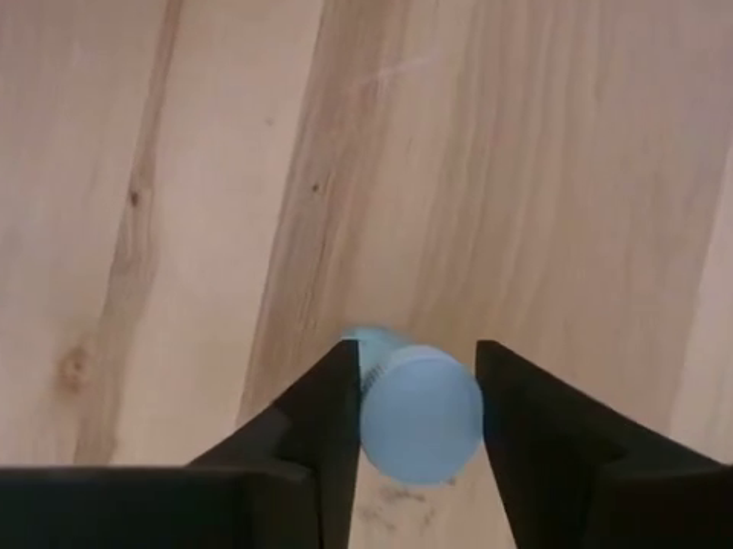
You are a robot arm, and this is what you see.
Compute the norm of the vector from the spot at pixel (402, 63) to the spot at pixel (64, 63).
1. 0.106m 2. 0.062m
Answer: 1. 0.106m
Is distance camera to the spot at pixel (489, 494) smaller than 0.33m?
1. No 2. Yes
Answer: 2. Yes
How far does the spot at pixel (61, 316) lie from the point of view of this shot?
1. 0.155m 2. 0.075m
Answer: 1. 0.155m
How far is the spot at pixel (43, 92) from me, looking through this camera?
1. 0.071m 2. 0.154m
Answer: 2. 0.154m
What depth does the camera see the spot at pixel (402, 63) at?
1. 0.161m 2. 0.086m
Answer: 1. 0.161m
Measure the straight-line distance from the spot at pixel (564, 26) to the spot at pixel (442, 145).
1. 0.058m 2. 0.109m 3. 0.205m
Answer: 1. 0.058m
